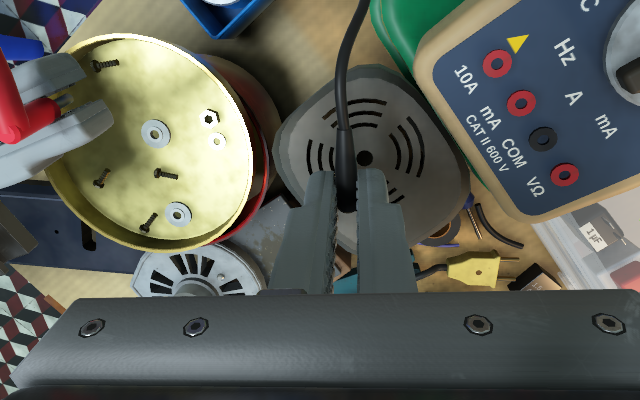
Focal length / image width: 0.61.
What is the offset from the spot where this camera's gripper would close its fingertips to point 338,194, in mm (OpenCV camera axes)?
(-4, 2, -9)

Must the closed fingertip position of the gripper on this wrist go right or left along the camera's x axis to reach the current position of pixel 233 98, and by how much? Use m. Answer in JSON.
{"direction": "left", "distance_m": 0.061}

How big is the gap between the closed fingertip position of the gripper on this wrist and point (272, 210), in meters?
0.146

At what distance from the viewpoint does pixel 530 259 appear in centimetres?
33.7

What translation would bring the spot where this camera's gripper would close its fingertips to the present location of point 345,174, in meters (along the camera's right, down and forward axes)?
(-0.002, -0.006, -0.015)

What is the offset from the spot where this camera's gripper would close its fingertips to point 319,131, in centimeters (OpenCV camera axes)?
(-1.2, -2.9, 2.4)

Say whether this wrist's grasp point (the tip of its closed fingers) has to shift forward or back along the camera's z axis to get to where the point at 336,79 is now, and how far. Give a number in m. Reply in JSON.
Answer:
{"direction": "back", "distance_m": 0.027}

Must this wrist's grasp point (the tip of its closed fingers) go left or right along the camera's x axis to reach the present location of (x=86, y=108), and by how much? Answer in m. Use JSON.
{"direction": "left", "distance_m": 0.094}

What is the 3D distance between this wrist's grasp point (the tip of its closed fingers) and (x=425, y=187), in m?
0.050

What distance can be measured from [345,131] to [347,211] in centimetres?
3.2

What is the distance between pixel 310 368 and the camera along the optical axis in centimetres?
6.3

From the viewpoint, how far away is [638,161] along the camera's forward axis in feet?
0.450

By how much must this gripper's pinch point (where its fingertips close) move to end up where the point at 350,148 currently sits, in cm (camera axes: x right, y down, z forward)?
(0.0, -1.5, -1.8)

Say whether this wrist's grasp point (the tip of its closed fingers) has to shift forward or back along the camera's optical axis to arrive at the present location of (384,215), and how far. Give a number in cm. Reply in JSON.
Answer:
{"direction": "back", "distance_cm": 4.0}

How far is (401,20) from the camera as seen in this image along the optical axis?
0.565 ft

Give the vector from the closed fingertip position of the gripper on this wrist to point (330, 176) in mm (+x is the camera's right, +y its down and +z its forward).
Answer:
(-7, -5, -9)

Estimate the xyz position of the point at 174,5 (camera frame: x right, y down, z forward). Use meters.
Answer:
(-0.105, -0.141, 0.285)

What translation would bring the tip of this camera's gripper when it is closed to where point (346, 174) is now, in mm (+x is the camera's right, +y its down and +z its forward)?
(-1, -6, -15)
